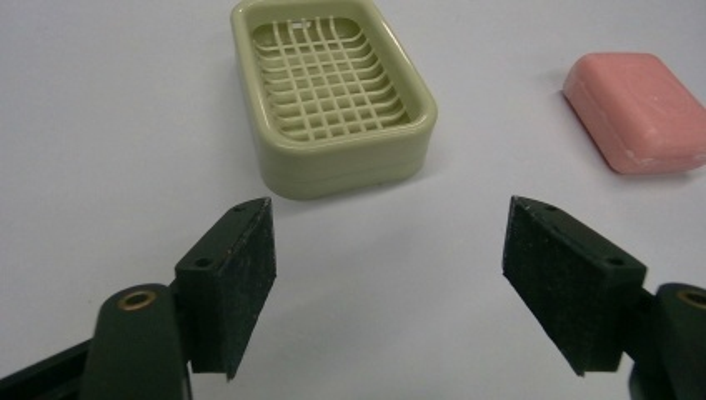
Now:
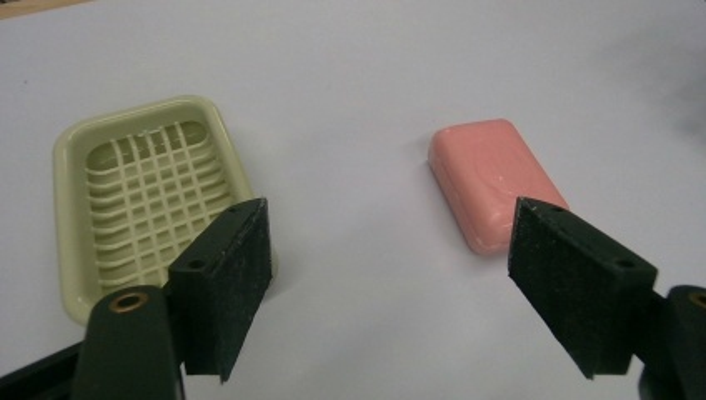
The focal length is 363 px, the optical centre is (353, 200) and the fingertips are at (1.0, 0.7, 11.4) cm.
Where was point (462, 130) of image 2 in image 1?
[608, 57]
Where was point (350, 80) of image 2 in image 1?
[479, 17]
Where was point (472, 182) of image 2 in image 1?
[625, 100]
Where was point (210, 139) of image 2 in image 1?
[365, 38]
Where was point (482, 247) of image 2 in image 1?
[631, 161]
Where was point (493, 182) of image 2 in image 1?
[648, 101]
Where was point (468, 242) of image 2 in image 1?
[609, 162]
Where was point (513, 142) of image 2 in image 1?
[663, 72]
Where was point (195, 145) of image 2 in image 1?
[347, 41]
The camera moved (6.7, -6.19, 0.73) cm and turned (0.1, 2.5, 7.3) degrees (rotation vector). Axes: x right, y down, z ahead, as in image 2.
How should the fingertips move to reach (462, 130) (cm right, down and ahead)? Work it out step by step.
In image 1: (608, 57)
Lens distortion: small
With the camera's turn undone = (608, 57) rotated by (-0.1, -2.5, -7.3) degrees = (566, 32)
Disparity in x = 566 − 462 = 104 px
Pixels from centre = 566 − 353 = 213 px
Depth = (focal length × move right − pixels from centre × move ahead) ÷ disparity = (363 × 6.7 − 213 × 0.73) ÷ 104 = (2432.1 − 155.49) ÷ 104 = 2276.61 ÷ 104 = 21.9 cm
Right of the camera = (x − centre x) × depth ÷ focal length = (462 − 353) × 21.9 ÷ 363 = 6.6 cm
Down from the camera = (y − centre y) × depth ÷ focal length = (130 − 200) × 21.9 ÷ 363 = -4.2 cm
Offset = (right, down, depth) − fingertips = (6.6, -4.2, 21.9) − (1.0, 0.7, 11.4) = (5.6, -4.9, 10.5) cm
Would the fingertips close on that exact spot? no
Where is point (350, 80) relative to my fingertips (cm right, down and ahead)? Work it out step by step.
In image 1: (479, 17)
Lens distortion: small
With the camera's turn undone = (479, 17) rotated by (-0.1, -2.5, -7.3) degrees = (438, 7)
Disparity in x = 438 − 350 = 88 px
Pixels from centre = 438 − 353 = 85 px
Depth = (focal length × move right − pixels from centre × move ahead) ÷ disparity = (363 × 6.7 − 85 × 0.73) ÷ 88 = (2432.1 − 62.05) ÷ 88 = 2370.05 ÷ 88 = 26.9 cm
Right of the camera = (x − centre x) × depth ÷ focal length = (350 − 353) × 26.9 ÷ 363 = -0.2 cm
Down from the camera = (y − centre y) × depth ÷ focal length = (80 − 200) × 26.9 ÷ 363 = -8.9 cm
Offset = (right, down, depth) − fingertips = (-0.2, -8.9, 26.9) − (1.0, 0.7, 11.4) = (-1.2, -9.6, 15.5) cm
Would the fingertips close on that exact spot? no
